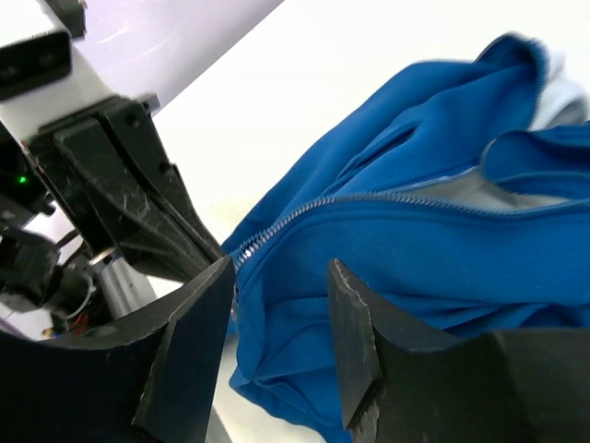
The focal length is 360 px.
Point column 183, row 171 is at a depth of 59.1 centimetres.
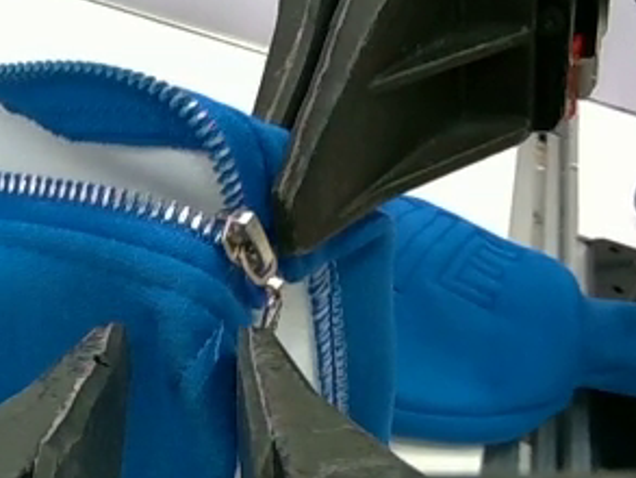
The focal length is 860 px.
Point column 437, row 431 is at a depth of 43.1 centimetres.
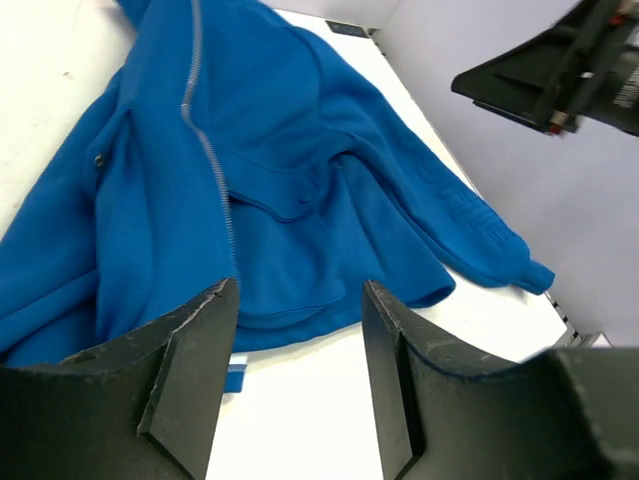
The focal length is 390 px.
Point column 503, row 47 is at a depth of 68.9 centimetres.
